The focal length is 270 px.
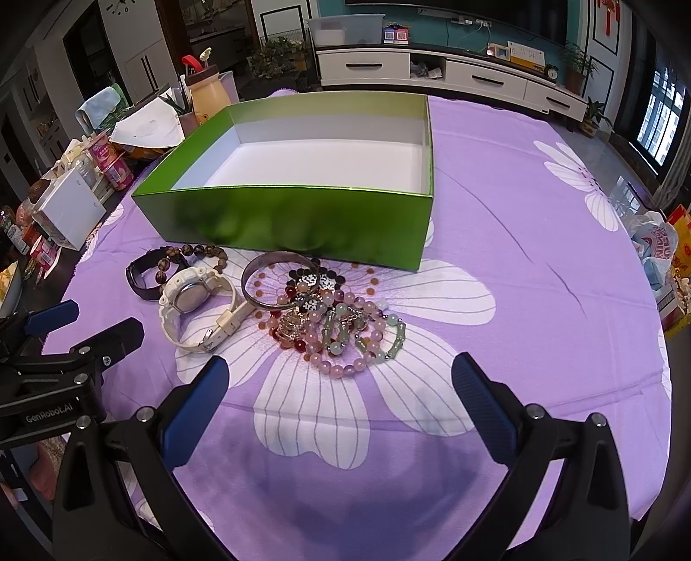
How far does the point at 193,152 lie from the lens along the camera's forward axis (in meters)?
0.27

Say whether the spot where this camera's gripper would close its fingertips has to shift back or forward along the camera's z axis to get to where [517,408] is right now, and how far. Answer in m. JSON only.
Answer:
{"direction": "back", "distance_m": 0.064}

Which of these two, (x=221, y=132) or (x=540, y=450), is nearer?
(x=540, y=450)

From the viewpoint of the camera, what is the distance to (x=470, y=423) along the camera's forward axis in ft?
0.45

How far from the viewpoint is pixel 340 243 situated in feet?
0.63

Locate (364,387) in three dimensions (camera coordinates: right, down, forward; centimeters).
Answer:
(1.5, 6.8, 15.9)

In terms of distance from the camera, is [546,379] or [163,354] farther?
[163,354]

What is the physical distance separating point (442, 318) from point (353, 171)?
0.611 ft

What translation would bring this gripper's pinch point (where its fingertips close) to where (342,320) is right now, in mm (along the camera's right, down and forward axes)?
(0, -10, 46)

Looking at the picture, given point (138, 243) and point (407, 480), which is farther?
point (138, 243)

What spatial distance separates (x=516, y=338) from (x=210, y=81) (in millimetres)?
530

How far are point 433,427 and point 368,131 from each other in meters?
0.33

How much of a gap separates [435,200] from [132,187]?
49.5cm

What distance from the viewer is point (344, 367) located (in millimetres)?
160

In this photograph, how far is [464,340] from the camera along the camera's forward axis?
16.7 centimetres

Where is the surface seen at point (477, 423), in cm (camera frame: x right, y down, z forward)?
(5.2, 5.4, 8.1)

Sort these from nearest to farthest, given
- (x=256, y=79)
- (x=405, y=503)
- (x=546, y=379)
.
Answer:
(x=405, y=503)
(x=546, y=379)
(x=256, y=79)

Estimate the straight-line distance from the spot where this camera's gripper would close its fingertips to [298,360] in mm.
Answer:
55

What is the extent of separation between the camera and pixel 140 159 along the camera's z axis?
38.4 cm

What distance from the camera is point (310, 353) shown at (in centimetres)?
16.9

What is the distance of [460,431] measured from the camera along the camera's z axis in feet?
0.44

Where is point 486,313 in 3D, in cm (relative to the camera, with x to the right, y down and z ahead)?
(10.7, 2.4, 17.6)

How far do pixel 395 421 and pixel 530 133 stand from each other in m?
0.51

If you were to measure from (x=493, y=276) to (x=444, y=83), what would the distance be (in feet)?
5.92

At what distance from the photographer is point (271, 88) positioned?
1368 millimetres

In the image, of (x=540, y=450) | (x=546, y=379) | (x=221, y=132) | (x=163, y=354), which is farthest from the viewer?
(x=221, y=132)

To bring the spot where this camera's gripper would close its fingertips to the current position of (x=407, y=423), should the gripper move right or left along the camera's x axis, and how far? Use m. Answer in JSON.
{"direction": "right", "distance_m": 0.040}
